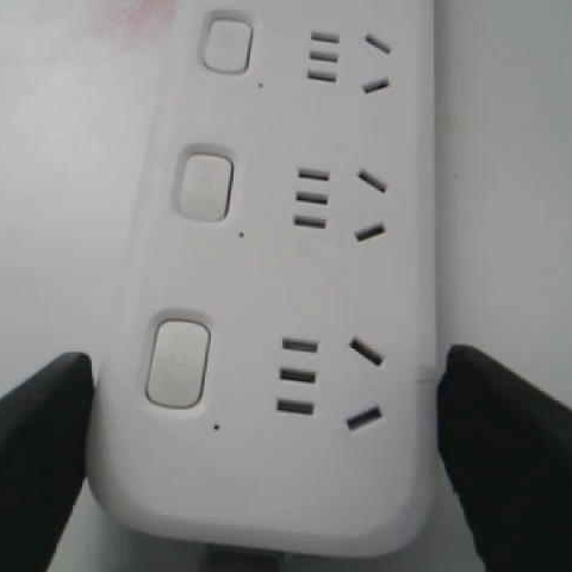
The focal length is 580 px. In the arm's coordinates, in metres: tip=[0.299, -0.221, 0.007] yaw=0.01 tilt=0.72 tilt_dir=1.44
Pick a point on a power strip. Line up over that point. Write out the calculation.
Power strip: pixel (265, 417)
Spot straight below the gripper: (269, 415)
Error right in the image: about -0.003 m
Error up in the image: about -0.001 m
Image right, in the arm's axes = (cos(yaw), sin(yaw)) = (cos(0.01), sin(0.01)) = (1.000, 0.010)
Image up, in the arm's axes = (-sin(yaw), cos(yaw)) = (-0.010, 1.000)
Move = error right * image right + error up * image up = -0.003 * (1.000, 0.010) + (-0.001) * (-0.010, 1.000) = (-0.003, -0.001) m
Goal = tip + move = (0.299, -0.221) + (-0.003, -0.001) = (0.296, -0.222) m
Length of the move = sqrt((-0.003)^2 + (-0.001)^2) = 0.003 m
Lined up to begin with (within 0.02 m)? 0.003 < 0.02, so yes
